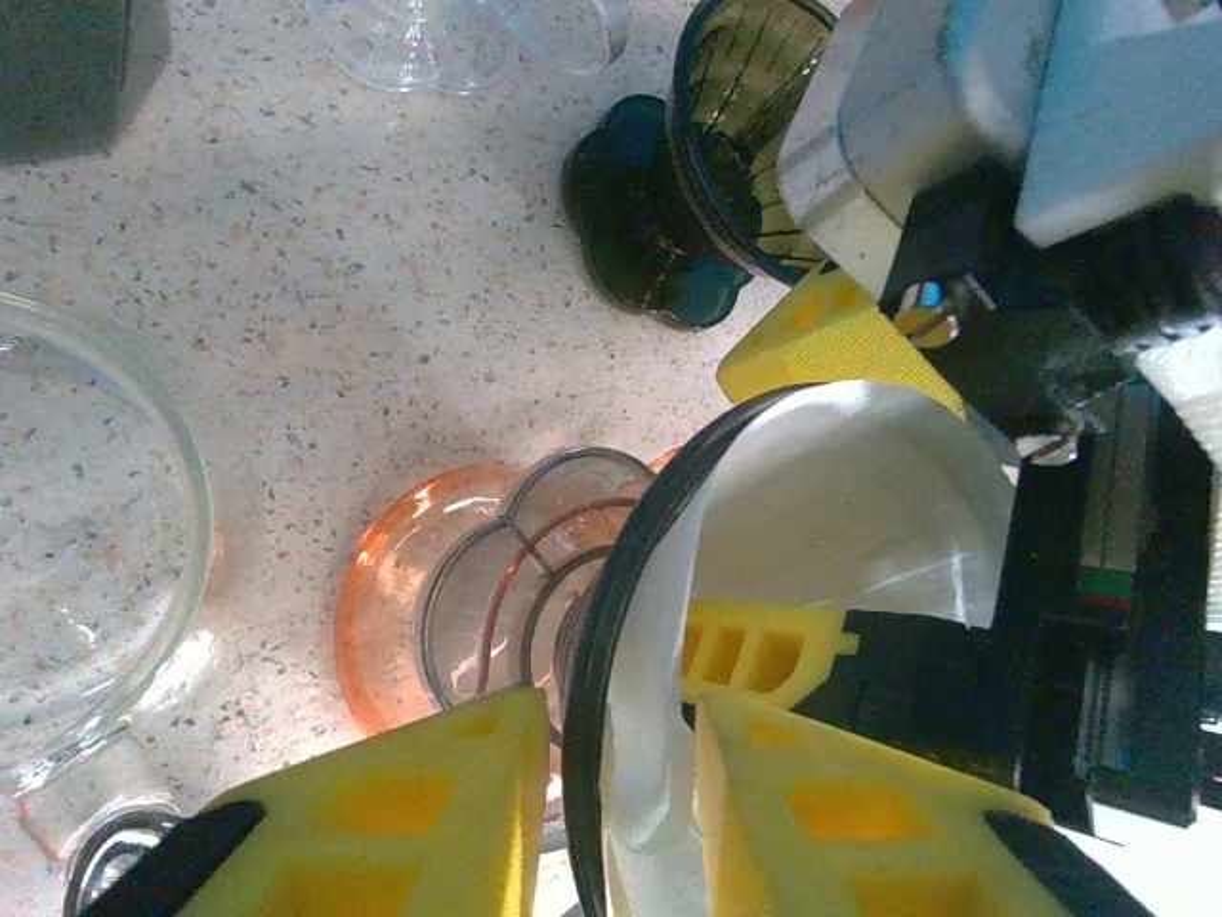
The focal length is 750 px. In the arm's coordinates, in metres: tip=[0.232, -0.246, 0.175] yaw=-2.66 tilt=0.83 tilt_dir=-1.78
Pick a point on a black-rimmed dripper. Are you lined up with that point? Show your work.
Black-rimmed dripper: pixel (589, 633)
Spot straight below the gripper: (620, 730)
Gap right in the picture ~ -0.004 m
Gap up in the picture ~ 0.012 m
Picture right, in the arm's axes = (cos(yaw), sin(yaw)) = (cos(-2.66), sin(-2.66)) = (-0.886, -0.463)
Picture up, in the arm's axes = (-sin(yaw), cos(yaw)) = (0.463, -0.886)
Move = gap right * picture right + gap up * picture up = -0.004 * (-0.886, -0.463) + 0.012 * (0.463, -0.886) = (0.009, -0.009) m
New position = tip + move = (0.232, -0.246) + (0.009, -0.009) = (0.241, -0.255) m
Length of the move = sqrt(0.009**2 + (-0.009)**2) = 0.013 m
Lined up (within 0.02 m)? 0.013 < 0.02, so yes
